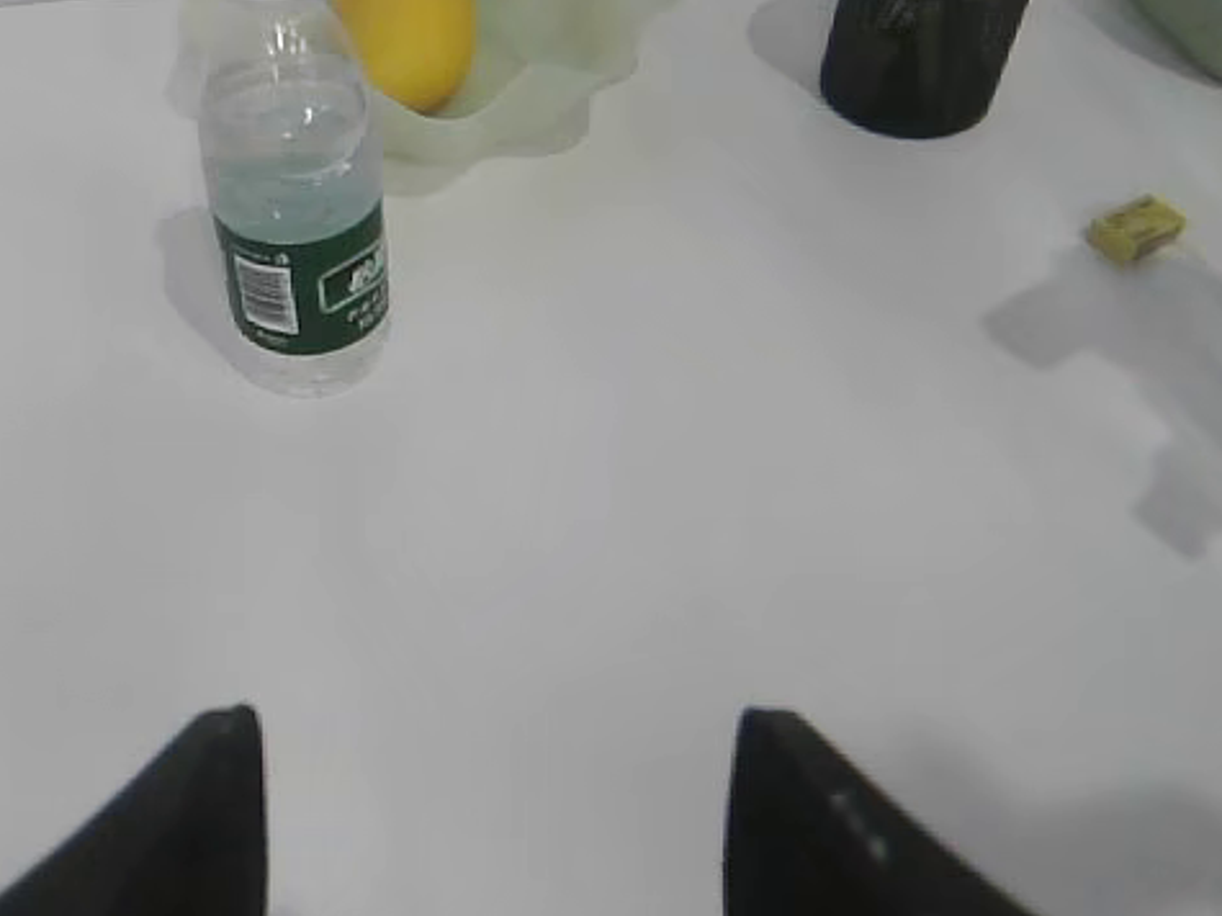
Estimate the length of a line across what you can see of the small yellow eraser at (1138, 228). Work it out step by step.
Actual span ≈ 3.6 cm
Edge pixels: (1100, 248), (1176, 210)
Span in pixels = sqrt((1176 - 1100)^2 + (248 - 210)^2) = 85 px
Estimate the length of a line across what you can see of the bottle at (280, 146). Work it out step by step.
Actual span ≈ 5.5 cm
Edge pixels: (205, 157), (376, 134)
Span in pixels = sqrt((376 - 205)^2 + (157 - 134)^2) = 173 px
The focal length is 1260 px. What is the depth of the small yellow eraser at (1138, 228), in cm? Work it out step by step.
Depth = focal length * actual span / span in pixels = 1260 * 3.6 / 85 = 53.4 cm
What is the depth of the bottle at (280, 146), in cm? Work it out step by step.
Depth = focal length * actual span / span in pixels = 1260 * 5.5 / 173 = 40.1 cm
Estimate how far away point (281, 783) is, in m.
0.377
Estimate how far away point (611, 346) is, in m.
0.492
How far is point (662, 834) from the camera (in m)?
0.366
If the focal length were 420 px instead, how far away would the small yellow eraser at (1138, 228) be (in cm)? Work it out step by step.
Depth = focal length * actual span / span in pixels = 420 * 3.6 / 85 = 17.8 cm
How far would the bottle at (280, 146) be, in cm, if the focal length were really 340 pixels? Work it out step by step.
Depth = focal length * actual span / span in pixels = 340 * 5.5 / 173 = 10.8 cm
